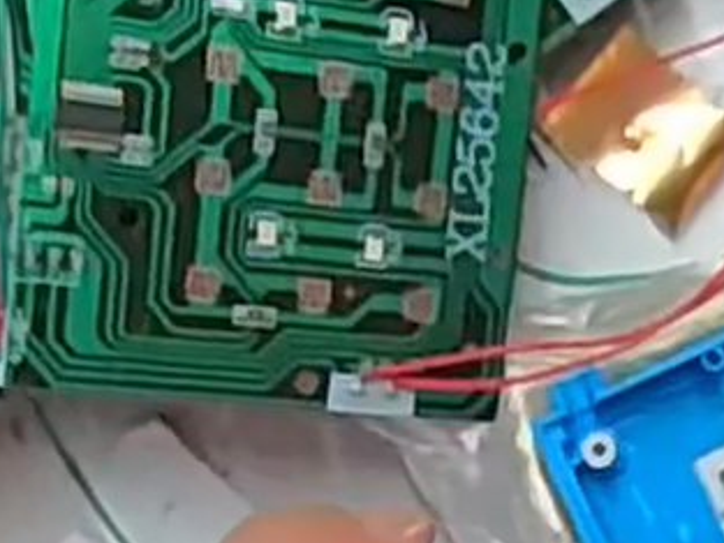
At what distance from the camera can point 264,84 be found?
0.23 meters

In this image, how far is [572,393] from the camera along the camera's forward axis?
0.23m

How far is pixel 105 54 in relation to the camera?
0.23 meters

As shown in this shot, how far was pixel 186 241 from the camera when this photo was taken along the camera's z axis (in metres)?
0.23

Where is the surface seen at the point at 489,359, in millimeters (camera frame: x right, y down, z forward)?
(18, 12, 241)

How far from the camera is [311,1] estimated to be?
23.1 centimetres

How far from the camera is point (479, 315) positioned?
24.0cm

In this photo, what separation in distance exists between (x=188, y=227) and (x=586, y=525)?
67 millimetres

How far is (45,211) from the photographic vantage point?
22.3 cm

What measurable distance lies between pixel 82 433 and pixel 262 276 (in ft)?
0.22

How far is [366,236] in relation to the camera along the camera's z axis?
0.23 m

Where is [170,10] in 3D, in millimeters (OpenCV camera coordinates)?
(-25, -34, 227)

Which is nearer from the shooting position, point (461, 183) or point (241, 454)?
point (461, 183)

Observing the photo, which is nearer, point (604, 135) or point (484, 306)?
point (484, 306)

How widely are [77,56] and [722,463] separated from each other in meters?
0.10

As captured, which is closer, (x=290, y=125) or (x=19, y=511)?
(x=290, y=125)

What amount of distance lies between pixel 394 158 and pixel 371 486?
6.9 centimetres

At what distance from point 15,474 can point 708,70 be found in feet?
0.43

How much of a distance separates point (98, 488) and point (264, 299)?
0.226 ft

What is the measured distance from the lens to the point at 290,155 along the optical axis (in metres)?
0.23

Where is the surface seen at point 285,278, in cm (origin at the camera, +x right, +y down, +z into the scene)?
(-1.0, 0.1, 23.2)
